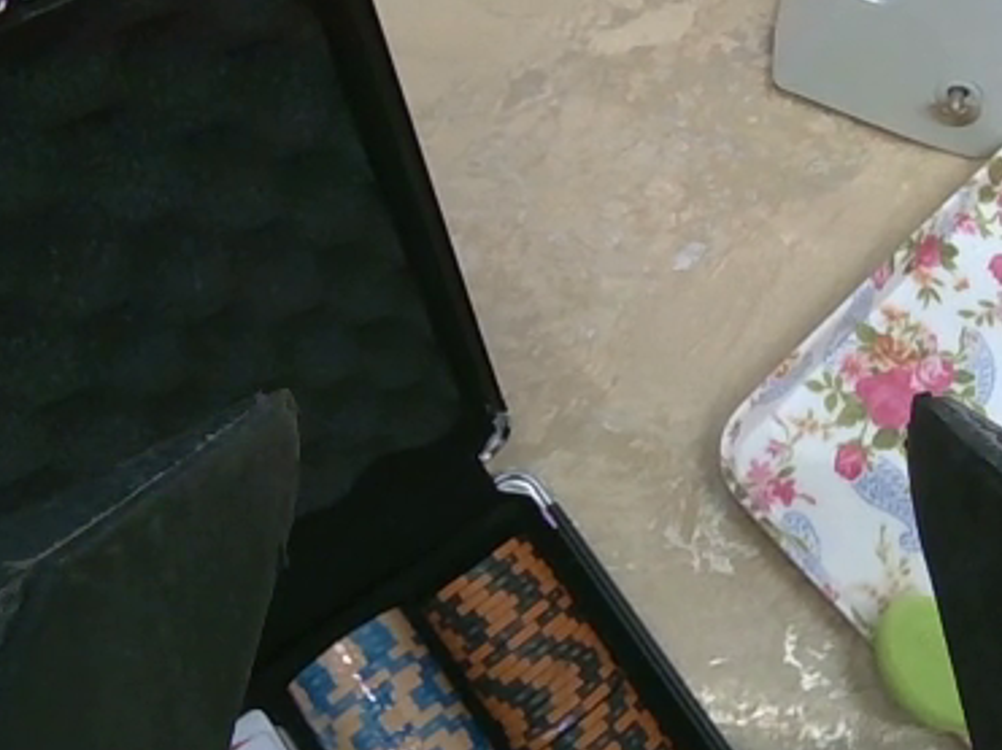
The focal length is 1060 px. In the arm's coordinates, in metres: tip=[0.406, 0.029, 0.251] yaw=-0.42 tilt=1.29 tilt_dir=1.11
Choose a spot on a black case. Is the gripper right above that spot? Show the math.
Black case: pixel (95, 214)
Going straight down, the gripper lands at: (537, 589)
Gap right in the picture: about -0.096 m
Gap up in the picture: about 0.053 m
Picture right, in the arm's axes = (cos(yaw), sin(yaw)) = (cos(-0.42), sin(-0.42)) = (0.913, -0.408)
Picture up, in the arm's axes = (-sin(yaw), cos(yaw)) = (0.408, 0.913)
Move = gap right * picture right + gap up * picture up = -0.096 * (0.913, -0.408) + 0.053 * (0.408, 0.913) = (-0.066, 0.088) m
Target = tip + move = (0.406, 0.029) + (-0.066, 0.088) = (0.340, 0.117) m
Length of the move = sqrt((-0.066)^2 + 0.088^2) = 0.110 m
Lined up (within 0.02 m)? 0.110 >= 0.02, so no
